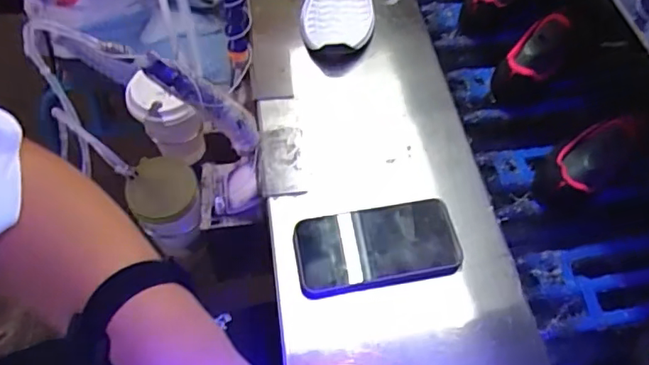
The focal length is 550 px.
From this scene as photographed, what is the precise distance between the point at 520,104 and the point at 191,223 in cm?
46.3

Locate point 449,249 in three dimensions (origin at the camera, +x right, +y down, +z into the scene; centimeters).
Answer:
(12.8, 6.8, 55.3)

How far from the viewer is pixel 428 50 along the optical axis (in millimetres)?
750

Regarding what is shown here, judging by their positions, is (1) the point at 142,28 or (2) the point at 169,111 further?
(1) the point at 142,28

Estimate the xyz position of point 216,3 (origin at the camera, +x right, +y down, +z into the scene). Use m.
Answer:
(-0.187, -0.314, 0.951)

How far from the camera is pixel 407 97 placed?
696mm

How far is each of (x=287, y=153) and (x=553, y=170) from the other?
315 millimetres

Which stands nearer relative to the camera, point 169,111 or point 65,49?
point 169,111

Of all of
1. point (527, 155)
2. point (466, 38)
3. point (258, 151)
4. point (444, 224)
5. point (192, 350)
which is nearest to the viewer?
point (192, 350)

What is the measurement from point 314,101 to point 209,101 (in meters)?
0.167

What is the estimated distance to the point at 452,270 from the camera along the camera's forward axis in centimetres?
55.6

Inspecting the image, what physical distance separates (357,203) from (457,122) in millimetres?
177

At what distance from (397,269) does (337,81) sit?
28.3 cm

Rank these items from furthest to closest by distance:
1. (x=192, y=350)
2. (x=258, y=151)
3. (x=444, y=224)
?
(x=258, y=151) → (x=444, y=224) → (x=192, y=350)

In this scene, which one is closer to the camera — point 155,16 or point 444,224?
point 444,224

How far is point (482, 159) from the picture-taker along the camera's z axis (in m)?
0.689

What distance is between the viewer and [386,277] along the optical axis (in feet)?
1.786

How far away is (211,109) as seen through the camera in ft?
1.827

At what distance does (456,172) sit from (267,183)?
21.7cm

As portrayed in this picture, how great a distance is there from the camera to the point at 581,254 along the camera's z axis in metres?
0.625

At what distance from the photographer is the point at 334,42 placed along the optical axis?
709mm

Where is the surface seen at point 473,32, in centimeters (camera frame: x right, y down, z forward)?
(23.0, -23.0, 80.7)

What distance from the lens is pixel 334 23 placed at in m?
0.741
